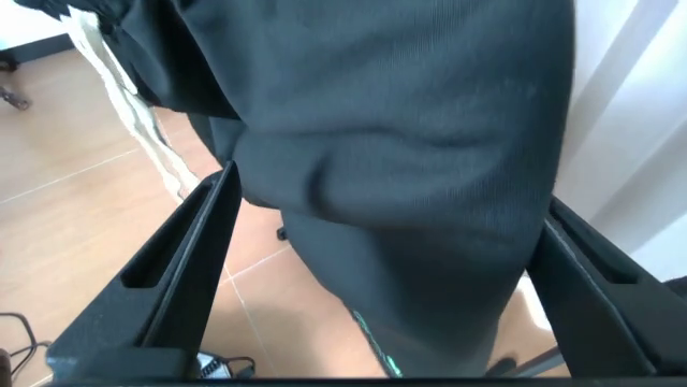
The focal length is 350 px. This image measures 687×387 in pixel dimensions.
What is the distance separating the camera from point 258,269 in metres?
1.243

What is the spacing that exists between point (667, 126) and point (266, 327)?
1.112 metres

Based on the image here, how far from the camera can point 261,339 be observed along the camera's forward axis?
43.06 inches

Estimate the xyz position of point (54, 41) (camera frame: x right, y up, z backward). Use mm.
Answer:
(-1603, 857, -1899)

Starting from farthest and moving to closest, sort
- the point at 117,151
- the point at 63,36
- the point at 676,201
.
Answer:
the point at 63,36, the point at 117,151, the point at 676,201

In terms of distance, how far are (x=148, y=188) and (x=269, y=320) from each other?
761mm

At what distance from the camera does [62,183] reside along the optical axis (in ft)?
4.634

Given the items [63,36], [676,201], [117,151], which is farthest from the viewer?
[63,36]

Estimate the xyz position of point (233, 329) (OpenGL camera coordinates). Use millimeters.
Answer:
(-346, -435, -1107)

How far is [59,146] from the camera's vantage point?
153.9cm

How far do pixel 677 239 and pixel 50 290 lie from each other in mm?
1731

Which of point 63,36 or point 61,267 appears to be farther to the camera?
point 63,36

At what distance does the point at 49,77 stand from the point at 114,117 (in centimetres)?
57.8

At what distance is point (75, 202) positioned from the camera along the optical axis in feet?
4.444

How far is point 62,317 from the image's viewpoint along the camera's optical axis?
42.91 inches

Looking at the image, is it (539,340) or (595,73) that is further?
(539,340)

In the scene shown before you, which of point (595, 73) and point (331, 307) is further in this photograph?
point (331, 307)

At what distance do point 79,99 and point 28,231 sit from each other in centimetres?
79.5

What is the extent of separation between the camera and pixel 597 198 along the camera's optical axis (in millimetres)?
789

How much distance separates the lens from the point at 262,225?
1355 millimetres

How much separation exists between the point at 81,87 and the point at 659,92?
7.574ft

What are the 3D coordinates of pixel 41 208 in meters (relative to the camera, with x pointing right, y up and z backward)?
(-1.180, -0.053, -1.339)

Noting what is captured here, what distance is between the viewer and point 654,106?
596 millimetres
